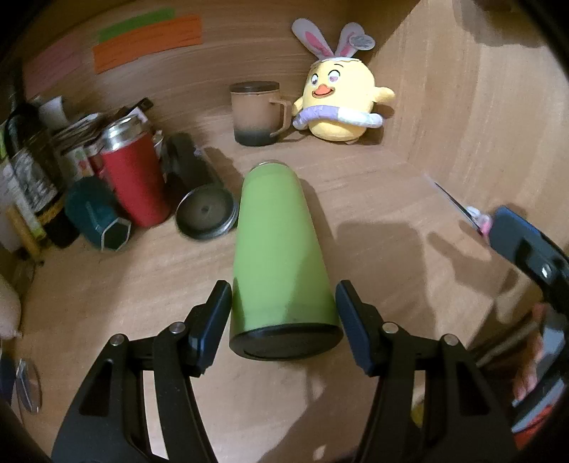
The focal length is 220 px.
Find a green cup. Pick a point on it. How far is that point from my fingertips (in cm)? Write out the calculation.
Where the fingertips would meet: pixel (284, 288), depth ≈ 13.1 cm
Green cup: pixel (281, 256), depth ≈ 12.3 cm
Ahead = object depth − fingertip depth = 12.3 − 13.1 = -0.8 cm
Right of the fingertips ≈ -0.1 cm
Down from the fingertips ≈ -2.0 cm
Distance = √(ahead² + right² + down²) = √((-0.8)² + (-0.1)² + (-2.0)²) = 2.2 cm
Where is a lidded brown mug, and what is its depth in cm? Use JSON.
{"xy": [254, 114], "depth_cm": 33.4}
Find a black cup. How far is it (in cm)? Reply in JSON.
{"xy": [199, 199], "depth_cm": 19.1}
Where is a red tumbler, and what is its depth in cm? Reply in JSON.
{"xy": [133, 178], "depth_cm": 18.1}
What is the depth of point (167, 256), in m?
0.20
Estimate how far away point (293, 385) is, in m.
0.12
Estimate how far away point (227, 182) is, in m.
0.30
